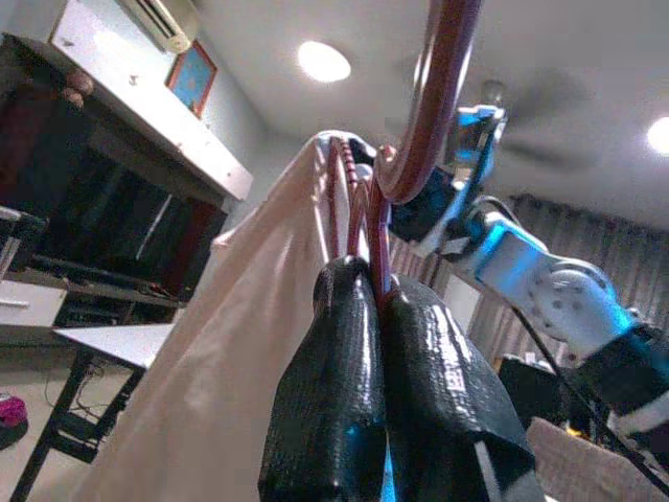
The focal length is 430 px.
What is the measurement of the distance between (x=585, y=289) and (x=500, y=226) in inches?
2.99

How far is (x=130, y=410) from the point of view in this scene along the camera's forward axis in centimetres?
19.7

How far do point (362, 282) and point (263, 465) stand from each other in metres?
0.04

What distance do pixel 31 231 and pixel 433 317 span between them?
106.7 centimetres

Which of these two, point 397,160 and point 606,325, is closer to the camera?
point 397,160

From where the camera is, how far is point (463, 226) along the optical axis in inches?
13.25

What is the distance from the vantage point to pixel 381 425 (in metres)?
0.06

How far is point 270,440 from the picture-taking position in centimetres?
6.3

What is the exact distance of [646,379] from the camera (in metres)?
0.29

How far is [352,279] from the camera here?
82 millimetres

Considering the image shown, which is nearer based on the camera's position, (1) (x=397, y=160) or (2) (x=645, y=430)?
(1) (x=397, y=160)

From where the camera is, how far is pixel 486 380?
0.209 feet

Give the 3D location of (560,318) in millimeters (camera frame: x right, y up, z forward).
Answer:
(163, -48, 317)

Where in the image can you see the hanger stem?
[439, 94]

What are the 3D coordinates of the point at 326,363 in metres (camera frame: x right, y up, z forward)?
(-0.002, -0.016, 0.062)

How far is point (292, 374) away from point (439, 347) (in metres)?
0.02

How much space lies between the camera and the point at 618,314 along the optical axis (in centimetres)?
30.5

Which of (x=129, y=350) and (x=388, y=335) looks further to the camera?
(x=129, y=350)
